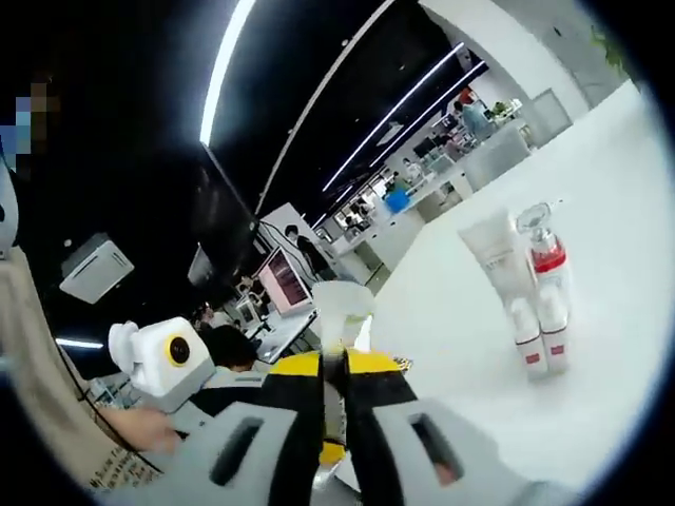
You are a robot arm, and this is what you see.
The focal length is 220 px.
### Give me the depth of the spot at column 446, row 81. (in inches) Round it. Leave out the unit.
146

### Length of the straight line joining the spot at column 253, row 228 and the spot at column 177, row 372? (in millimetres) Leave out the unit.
482

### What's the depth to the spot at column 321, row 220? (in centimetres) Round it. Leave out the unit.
536

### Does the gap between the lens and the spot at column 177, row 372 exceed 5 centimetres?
Yes

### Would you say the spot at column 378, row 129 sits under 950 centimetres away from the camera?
Yes

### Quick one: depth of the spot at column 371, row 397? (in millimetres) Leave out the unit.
66

